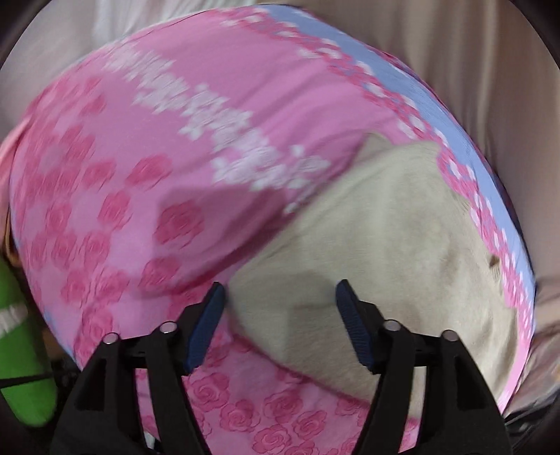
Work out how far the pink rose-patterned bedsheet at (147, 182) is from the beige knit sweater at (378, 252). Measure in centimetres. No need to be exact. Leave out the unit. 18
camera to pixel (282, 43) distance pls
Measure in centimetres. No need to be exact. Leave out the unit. 25
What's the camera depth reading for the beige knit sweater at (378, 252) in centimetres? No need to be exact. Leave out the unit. 14
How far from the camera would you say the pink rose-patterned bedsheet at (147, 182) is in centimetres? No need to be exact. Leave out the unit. 14
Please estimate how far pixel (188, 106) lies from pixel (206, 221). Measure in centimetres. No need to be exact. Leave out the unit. 12
